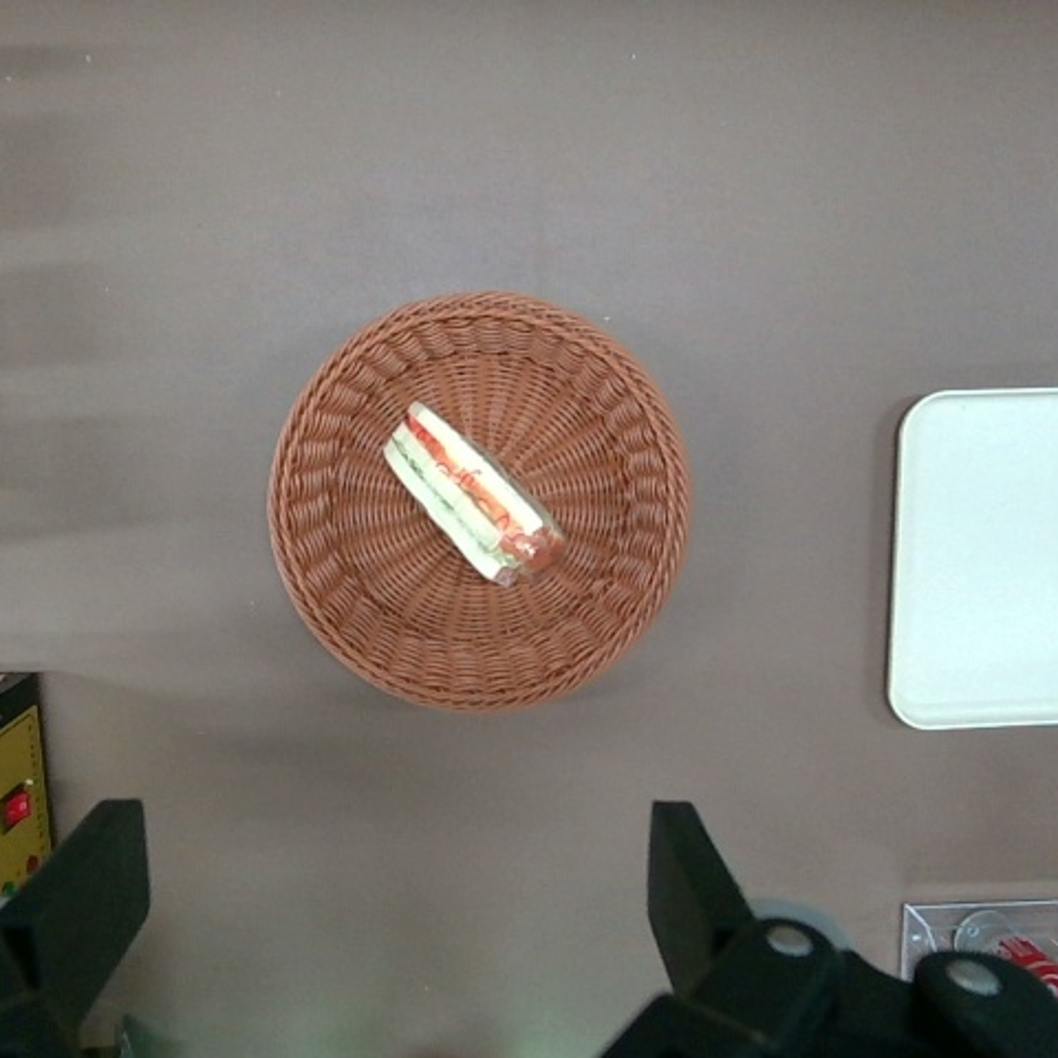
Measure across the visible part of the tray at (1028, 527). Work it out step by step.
Real size ≈ 25.4 cm
Edge pixels: (1028, 391), (1028, 724)
Size in the image = 724 − 391 = 333 px
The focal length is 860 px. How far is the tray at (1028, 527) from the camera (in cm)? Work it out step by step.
Depth = focal length × real size ÷ size in the image = 860 × 25.4 ÷ 333 = 65.6 cm
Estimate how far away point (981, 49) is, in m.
0.585
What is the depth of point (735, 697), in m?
0.652
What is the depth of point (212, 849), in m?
0.661
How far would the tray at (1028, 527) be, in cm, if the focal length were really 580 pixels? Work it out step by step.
Depth = focal length × real size ÷ size in the image = 580 × 25.4 ÷ 333 = 44.2 cm
